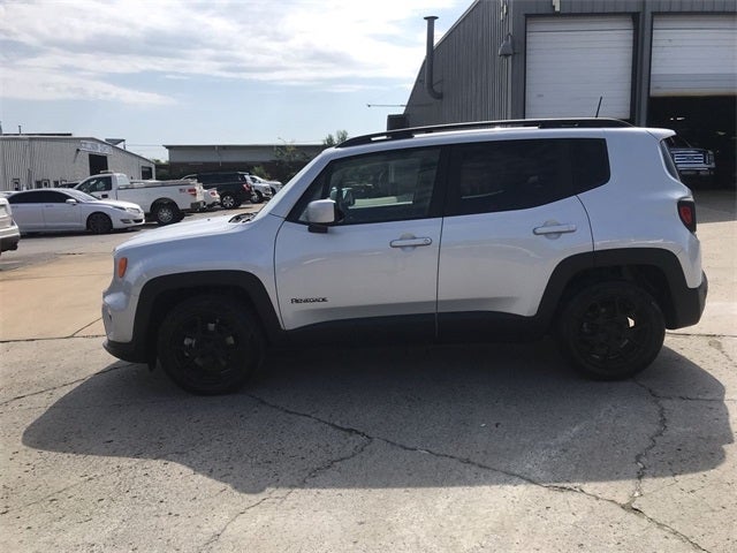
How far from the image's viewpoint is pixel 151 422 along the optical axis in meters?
4.45

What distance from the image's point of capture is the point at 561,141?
186 inches

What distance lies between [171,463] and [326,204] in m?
1.93

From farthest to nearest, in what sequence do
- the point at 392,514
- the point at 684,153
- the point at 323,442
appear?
the point at 684,153
the point at 323,442
the point at 392,514

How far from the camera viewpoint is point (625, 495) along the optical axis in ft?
10.7

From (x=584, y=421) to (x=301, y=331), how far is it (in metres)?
2.05

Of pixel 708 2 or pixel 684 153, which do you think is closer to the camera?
pixel 708 2

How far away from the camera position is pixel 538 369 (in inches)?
203

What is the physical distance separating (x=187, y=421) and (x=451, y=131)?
2.91 metres

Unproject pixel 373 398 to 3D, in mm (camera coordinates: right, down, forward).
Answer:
(38, 898, 4707)

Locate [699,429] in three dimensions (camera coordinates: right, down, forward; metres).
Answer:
(2.07, 0.95, 3.98)

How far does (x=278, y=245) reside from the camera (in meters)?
4.61

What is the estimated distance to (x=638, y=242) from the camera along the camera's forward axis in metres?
4.55

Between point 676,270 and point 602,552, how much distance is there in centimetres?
250

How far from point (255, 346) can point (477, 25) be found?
55.4ft

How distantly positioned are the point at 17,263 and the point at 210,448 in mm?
11471

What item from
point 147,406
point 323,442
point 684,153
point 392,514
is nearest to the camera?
point 392,514

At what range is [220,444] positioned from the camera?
4.06m

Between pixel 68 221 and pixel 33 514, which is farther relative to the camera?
pixel 68 221

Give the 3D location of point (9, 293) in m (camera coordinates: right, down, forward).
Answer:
(-5.48, 0.26, 9.73)

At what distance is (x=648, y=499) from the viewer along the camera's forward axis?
3215mm

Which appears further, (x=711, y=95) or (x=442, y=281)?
(x=711, y=95)

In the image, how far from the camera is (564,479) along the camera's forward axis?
11.2 feet
